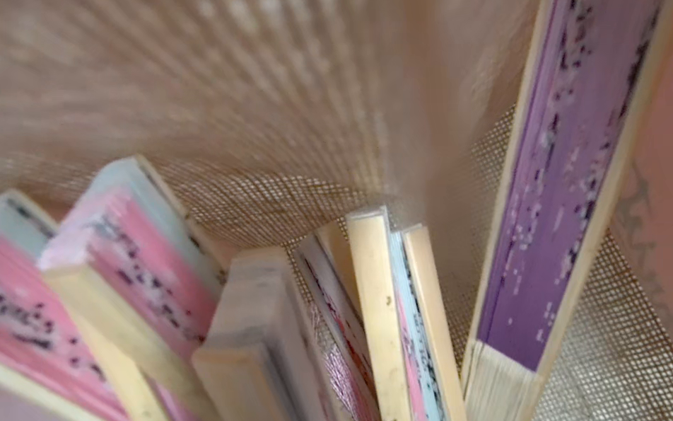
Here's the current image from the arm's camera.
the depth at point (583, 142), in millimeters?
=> Maybe 123 mm.
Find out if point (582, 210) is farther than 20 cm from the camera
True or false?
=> false
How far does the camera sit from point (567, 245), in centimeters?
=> 13.3 cm from the camera.
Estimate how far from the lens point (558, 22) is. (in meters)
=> 0.118 m from the camera.
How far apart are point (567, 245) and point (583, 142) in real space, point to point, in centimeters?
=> roughly 2.6 cm
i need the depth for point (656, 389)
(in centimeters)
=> 18.8 cm or so.
